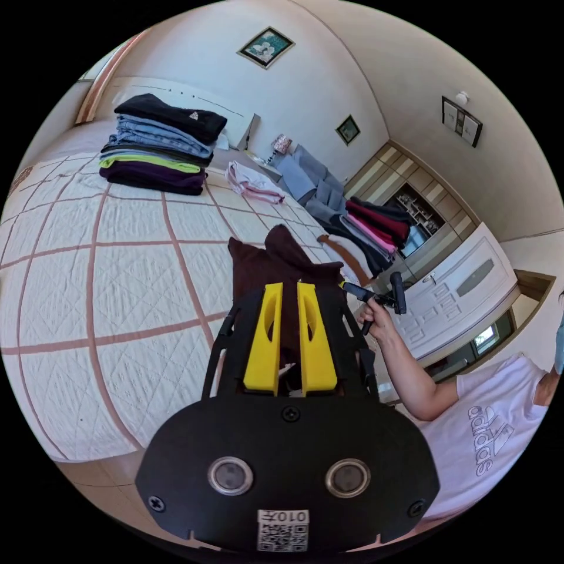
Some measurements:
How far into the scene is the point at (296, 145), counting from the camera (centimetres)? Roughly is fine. Looks like 230 cm.
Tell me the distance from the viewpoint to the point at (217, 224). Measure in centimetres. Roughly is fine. I'd say 51 cm.
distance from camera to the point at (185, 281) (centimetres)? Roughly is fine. Approximately 32 cm.
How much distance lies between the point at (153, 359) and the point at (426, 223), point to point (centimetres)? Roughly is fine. Around 531 cm, point to point.
